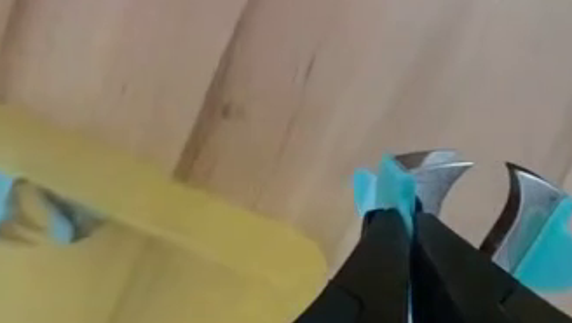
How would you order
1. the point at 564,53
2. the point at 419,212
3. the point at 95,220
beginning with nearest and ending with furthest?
the point at 419,212
the point at 564,53
the point at 95,220

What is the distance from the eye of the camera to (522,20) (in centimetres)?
18.7

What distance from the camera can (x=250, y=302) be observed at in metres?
0.216

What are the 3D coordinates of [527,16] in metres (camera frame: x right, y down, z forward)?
(0.084, -0.051, 0.186)

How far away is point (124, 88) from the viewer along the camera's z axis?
207 mm

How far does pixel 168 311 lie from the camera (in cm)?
22.1

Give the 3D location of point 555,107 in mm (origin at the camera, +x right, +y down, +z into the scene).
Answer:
(96, -19, 191)

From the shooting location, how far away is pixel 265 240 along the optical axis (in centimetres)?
21.0

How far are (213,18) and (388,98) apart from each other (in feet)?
0.219

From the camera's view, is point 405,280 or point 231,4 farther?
point 231,4

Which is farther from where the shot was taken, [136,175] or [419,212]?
[136,175]

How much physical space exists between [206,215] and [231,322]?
0.043 m

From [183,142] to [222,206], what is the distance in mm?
27

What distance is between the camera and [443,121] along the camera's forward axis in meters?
0.196

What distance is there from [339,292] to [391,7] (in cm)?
14.1

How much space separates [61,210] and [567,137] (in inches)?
7.21

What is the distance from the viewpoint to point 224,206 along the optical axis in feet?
0.691

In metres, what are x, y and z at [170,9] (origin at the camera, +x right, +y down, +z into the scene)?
(-0.039, -0.053, 0.200)

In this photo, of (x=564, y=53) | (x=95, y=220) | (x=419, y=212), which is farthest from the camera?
(x=95, y=220)

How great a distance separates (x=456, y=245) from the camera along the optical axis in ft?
0.283

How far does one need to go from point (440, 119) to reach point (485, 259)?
0.403 feet

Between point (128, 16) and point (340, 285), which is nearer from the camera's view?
point (340, 285)

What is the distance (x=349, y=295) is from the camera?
7.1 cm
